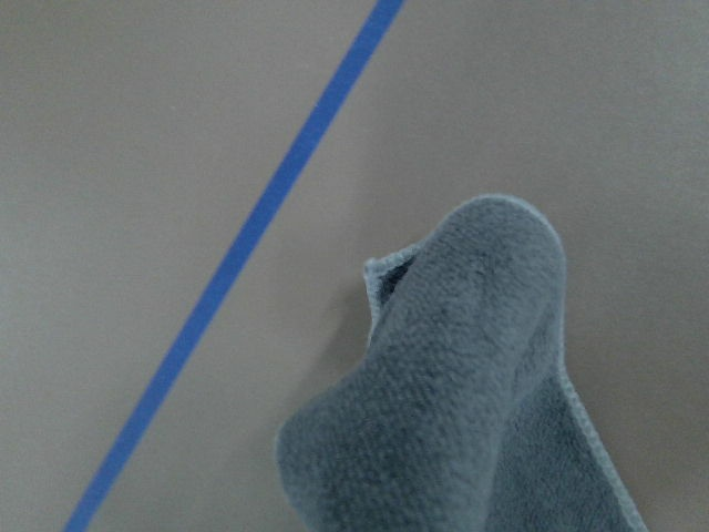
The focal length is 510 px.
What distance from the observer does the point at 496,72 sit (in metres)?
0.199

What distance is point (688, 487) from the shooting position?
18.1 centimetres

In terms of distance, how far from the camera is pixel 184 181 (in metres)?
0.230

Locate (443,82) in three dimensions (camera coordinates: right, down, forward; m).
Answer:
(0.035, -0.072, 0.203)

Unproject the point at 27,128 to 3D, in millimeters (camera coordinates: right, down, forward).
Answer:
(-161, -67, 251)

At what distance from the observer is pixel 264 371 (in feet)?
0.724

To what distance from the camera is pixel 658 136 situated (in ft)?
0.607

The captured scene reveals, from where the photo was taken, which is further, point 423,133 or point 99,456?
point 99,456

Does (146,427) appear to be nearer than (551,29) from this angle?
No

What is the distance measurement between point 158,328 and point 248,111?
0.105m

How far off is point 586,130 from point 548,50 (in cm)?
3.4

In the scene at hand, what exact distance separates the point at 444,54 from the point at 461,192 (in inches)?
2.17

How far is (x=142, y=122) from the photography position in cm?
23.5

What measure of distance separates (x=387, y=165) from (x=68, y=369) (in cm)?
17.9

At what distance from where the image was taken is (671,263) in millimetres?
184

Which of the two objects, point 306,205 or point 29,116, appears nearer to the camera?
point 306,205

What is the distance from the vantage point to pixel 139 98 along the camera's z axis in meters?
0.236

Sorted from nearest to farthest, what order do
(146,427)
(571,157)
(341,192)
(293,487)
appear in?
(293,487) → (571,157) → (341,192) → (146,427)

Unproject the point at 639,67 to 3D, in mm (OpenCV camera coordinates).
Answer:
(104, -72, 187)

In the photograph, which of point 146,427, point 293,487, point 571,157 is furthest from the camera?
point 146,427

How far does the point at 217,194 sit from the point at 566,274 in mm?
148

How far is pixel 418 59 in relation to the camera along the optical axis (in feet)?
0.675

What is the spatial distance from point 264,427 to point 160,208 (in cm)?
10.8
